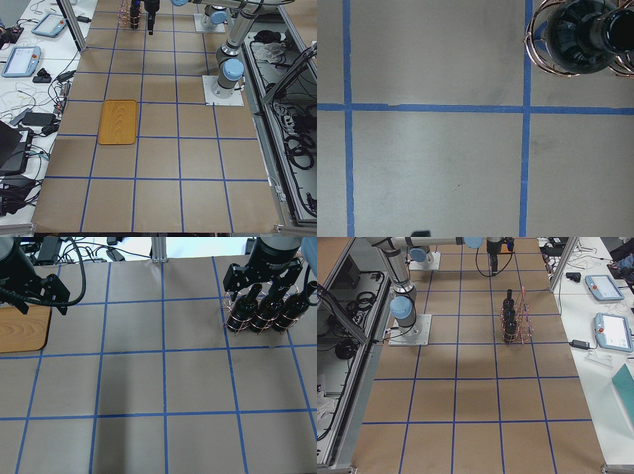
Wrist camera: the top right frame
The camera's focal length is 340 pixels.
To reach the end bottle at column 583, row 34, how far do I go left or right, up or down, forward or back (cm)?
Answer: 5 centimetres right, 11 centimetres up and 12 centimetres forward.
